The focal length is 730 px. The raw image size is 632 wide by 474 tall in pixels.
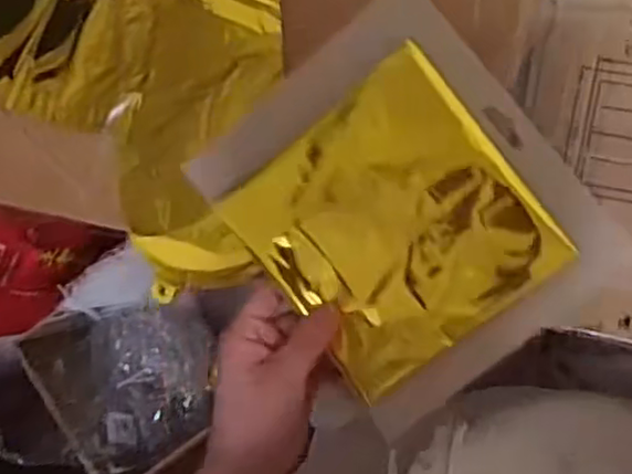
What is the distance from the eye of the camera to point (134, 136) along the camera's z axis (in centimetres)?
48.0

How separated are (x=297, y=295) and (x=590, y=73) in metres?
0.218

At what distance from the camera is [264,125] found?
0.426 meters

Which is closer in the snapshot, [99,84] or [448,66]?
[448,66]

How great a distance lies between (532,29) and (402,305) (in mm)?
186

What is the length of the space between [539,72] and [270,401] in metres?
0.249

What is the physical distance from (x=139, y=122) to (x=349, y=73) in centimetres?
14.7

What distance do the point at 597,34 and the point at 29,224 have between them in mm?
887

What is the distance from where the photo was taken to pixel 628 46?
42.2 centimetres

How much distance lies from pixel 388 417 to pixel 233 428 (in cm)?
8.6

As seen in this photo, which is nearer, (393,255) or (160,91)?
(393,255)

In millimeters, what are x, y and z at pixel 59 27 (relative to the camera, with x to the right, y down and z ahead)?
(-170, -140, 495)

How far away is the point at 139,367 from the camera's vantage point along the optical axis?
41.78 inches

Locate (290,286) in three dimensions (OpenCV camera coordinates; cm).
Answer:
(-1.4, 2.8, 41.4)

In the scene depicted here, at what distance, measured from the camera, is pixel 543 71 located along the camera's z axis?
0.433 meters

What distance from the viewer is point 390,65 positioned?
1.290 ft

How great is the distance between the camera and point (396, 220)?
0.397 m

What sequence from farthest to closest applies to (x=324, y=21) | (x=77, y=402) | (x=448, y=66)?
(x=77, y=402) > (x=324, y=21) > (x=448, y=66)

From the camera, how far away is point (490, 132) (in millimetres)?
388

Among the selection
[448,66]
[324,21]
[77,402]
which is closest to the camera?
[448,66]

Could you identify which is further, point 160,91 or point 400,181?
point 160,91

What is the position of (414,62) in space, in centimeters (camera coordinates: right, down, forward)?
(5.3, -9.4, 38.9)

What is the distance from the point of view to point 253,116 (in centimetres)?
42.9
